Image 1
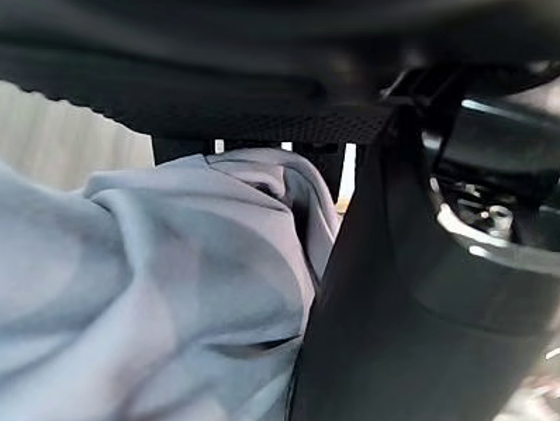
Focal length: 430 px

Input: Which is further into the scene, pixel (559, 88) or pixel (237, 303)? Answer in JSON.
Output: {"estimate": "pixel (237, 303)"}
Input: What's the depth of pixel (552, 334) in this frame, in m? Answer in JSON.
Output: {"estimate_m": 0.069}
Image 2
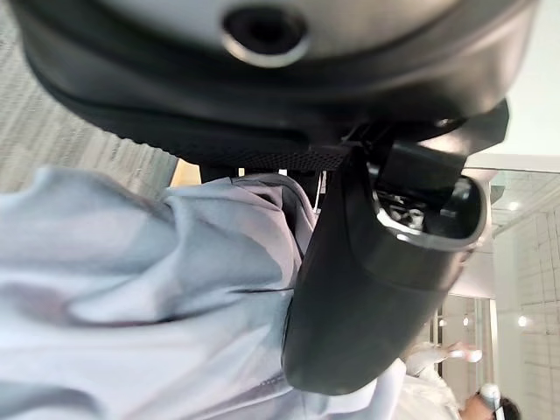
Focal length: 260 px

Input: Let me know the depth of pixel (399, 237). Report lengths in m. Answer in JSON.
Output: {"estimate_m": 0.062}
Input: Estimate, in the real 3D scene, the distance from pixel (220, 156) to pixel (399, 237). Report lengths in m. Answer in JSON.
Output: {"estimate_m": 0.057}
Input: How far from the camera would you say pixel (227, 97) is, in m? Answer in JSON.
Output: {"estimate_m": 0.054}
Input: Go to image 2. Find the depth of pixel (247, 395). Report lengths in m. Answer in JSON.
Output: {"estimate_m": 0.101}
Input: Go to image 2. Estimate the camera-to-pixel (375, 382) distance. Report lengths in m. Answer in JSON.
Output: {"estimate_m": 0.121}
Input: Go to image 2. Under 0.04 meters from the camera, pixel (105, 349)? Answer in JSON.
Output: {"estimate": false}
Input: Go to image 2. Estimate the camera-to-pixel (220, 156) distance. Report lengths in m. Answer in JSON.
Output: {"estimate_m": 0.082}
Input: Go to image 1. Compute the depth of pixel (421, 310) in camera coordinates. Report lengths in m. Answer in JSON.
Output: {"estimate_m": 0.068}
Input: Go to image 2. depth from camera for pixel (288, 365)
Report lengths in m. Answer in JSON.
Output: {"estimate_m": 0.098}
